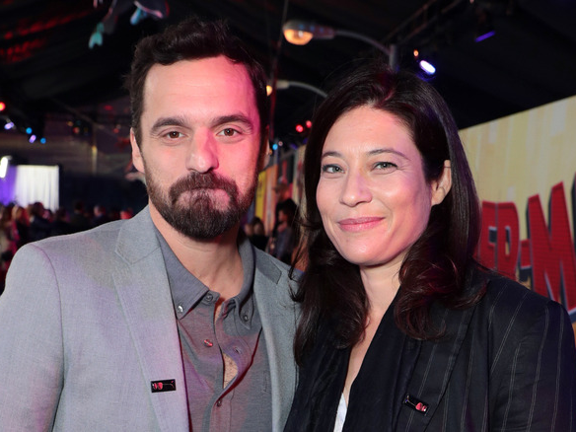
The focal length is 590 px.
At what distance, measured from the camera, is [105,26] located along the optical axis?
8041mm

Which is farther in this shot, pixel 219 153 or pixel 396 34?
pixel 396 34

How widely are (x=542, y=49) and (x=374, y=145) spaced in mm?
7625

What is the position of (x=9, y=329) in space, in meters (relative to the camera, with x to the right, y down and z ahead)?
(-0.78, 0.32, 1.63)

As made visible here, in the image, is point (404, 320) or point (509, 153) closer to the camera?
point (404, 320)

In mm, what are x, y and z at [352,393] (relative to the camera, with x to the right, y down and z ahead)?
(200, 549, 1835)

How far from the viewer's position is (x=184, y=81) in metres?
2.00

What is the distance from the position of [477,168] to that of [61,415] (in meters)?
3.95

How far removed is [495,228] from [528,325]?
3.32 meters

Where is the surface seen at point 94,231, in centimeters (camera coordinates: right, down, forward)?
(-66, 5, 199)

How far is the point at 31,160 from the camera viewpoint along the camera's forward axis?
81.6ft

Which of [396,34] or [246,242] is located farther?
[396,34]

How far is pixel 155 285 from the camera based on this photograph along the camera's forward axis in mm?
1874

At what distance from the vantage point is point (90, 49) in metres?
18.1

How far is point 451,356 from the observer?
1.65m

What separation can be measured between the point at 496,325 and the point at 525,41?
775 centimetres

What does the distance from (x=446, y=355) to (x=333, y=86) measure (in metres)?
1.02

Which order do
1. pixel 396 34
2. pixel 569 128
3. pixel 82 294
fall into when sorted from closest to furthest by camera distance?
pixel 82 294, pixel 569 128, pixel 396 34

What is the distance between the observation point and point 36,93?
807 inches

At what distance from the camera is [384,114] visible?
1897 mm

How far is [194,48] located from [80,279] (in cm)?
87

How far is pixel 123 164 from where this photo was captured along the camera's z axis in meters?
26.1

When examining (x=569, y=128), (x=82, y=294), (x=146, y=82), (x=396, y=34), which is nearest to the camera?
(x=82, y=294)
